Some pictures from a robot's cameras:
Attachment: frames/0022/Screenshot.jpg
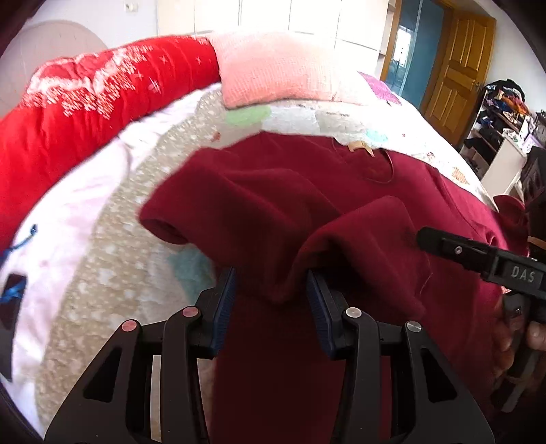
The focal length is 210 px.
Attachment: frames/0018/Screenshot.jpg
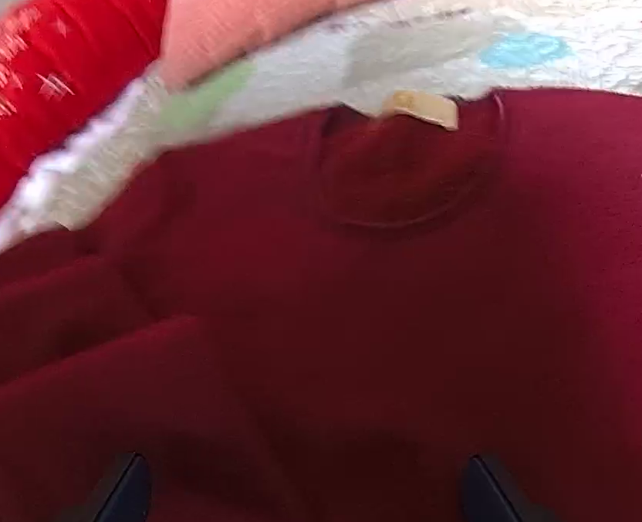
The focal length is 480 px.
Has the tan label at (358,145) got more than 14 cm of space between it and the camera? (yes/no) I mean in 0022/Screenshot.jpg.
yes
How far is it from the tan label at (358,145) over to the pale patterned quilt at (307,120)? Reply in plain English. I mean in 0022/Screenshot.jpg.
~11.7 cm
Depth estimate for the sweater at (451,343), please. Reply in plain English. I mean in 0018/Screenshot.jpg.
It's 14.3 cm away.
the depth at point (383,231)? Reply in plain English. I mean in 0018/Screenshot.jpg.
18.7 cm, roughly.
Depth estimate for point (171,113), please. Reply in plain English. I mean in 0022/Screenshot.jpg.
Maybe 39.1 cm.
